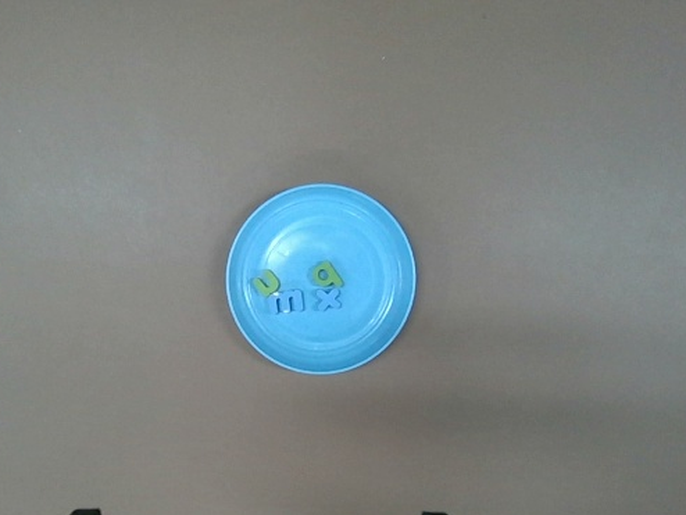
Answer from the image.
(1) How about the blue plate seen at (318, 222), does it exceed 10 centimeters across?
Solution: Yes.
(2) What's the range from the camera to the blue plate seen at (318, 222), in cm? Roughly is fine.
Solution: 58
